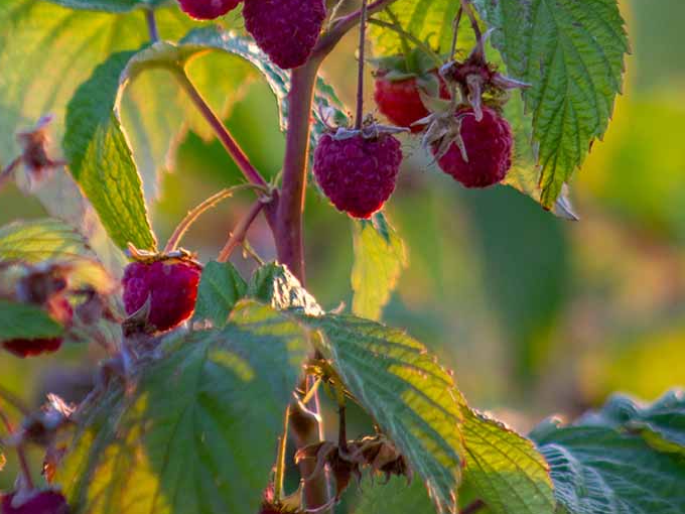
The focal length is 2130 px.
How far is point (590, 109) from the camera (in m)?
0.445
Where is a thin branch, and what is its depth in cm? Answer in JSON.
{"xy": [354, 16], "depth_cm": 45.4}
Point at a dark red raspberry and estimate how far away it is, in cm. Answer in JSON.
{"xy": [357, 170], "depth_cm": 44.6}
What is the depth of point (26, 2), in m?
0.524
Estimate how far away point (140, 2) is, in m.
0.517
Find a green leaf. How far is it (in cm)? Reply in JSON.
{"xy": [546, 28], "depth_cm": 44.4}
